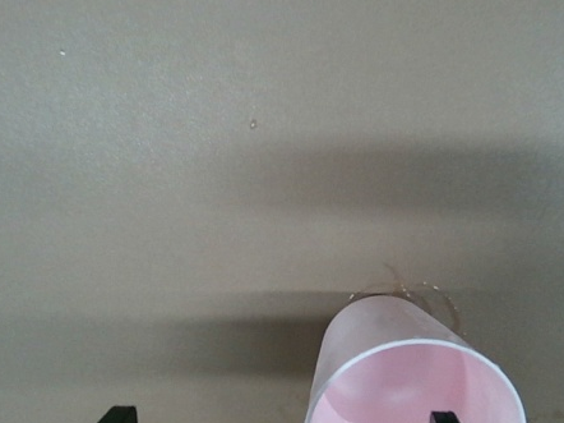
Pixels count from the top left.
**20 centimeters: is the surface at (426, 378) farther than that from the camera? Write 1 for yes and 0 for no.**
1

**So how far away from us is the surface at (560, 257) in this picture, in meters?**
0.234 meters

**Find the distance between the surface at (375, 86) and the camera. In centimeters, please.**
22.7 centimeters

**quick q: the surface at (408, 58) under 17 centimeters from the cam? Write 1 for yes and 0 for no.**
0

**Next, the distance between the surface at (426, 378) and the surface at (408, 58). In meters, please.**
0.153 meters

